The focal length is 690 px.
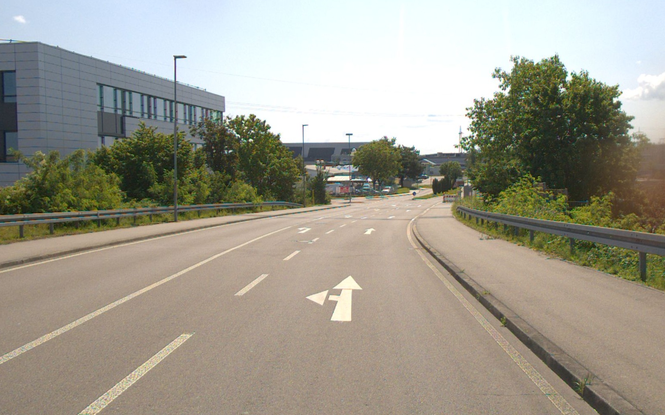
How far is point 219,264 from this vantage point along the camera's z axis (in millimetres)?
15275

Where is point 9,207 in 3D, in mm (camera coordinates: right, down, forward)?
(-11007, 12, 24126)

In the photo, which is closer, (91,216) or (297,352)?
(297,352)

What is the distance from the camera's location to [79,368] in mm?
6118

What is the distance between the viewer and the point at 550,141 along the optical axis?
3734 centimetres

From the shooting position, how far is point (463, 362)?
6.37 meters

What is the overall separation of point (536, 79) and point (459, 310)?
2951 centimetres

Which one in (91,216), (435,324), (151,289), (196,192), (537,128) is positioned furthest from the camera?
(196,192)

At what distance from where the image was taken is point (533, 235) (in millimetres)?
19257

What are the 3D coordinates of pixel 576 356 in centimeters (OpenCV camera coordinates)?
(217, 127, 611)

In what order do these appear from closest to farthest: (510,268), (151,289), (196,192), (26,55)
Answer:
(151,289), (510,268), (196,192), (26,55)

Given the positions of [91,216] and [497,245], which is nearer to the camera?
[497,245]

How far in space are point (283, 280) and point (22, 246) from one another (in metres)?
9.65

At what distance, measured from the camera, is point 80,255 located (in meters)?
17.0

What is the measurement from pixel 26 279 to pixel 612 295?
970cm

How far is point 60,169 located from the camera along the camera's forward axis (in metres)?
25.8

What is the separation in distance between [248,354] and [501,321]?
3322 mm

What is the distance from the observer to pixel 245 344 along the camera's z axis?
7.11m

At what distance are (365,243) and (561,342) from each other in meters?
15.1

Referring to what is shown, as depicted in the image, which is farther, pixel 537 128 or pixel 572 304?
pixel 537 128

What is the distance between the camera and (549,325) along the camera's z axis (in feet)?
24.4

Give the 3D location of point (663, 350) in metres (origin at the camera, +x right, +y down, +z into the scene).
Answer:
(2.99, 1.23, 6.15)

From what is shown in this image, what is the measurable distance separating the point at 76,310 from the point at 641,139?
35.2 meters
